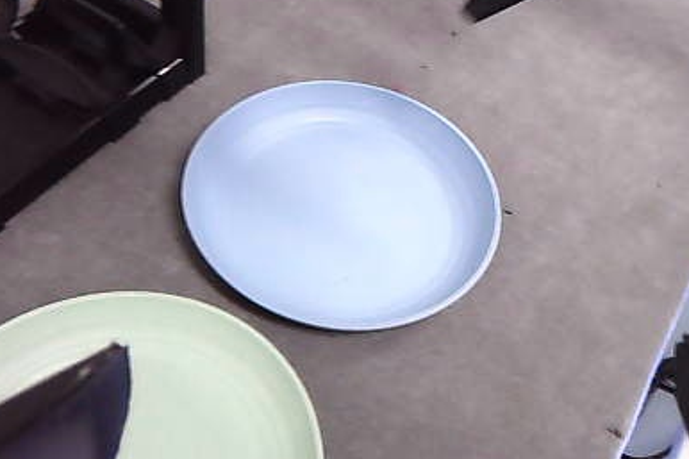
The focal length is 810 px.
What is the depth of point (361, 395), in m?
0.453
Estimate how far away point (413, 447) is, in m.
0.440
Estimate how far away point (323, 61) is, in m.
0.624
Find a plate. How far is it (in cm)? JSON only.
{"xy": [338, 200], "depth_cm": 53.5}
